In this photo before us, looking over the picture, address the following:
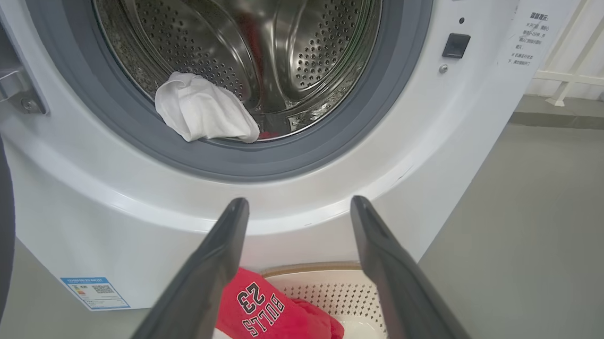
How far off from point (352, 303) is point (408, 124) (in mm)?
346

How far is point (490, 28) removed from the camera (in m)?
0.245

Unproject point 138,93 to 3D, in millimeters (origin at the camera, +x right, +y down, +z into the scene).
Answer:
(-195, -91, 307)

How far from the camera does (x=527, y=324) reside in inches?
19.60

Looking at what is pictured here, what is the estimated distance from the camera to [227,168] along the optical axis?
31.8cm

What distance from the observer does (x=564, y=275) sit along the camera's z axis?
1.971 feet

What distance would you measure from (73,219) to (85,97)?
0.159 meters

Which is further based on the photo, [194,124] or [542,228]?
[542,228]

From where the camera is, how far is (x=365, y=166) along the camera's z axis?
1.089ft

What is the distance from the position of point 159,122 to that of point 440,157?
0.346 metres

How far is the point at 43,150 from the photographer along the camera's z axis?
0.252 m

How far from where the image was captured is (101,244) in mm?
328

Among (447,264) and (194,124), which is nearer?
(194,124)

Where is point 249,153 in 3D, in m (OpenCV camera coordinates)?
(-0.068, -0.021, 0.340)

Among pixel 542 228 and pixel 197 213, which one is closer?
pixel 197 213

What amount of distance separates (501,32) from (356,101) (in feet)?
0.483

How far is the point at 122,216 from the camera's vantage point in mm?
304

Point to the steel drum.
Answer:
[320, 41]
